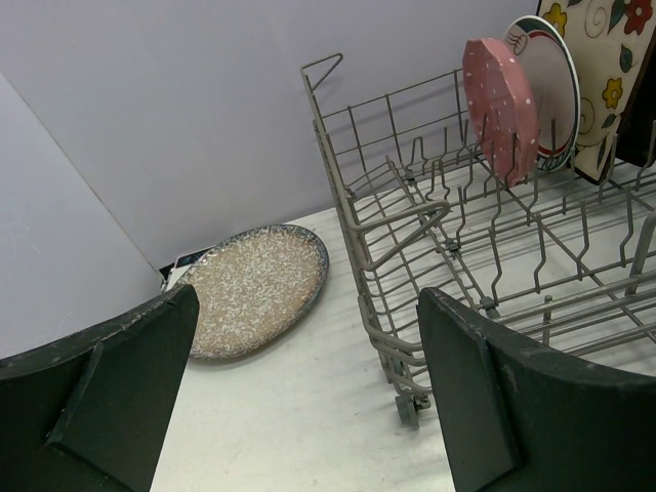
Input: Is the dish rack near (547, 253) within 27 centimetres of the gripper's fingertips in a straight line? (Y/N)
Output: N
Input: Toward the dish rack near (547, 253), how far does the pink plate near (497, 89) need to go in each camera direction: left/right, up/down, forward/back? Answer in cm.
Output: 6.5 centimetres to the right, then 19.5 centimetres down, then 0.9 centimetres forward
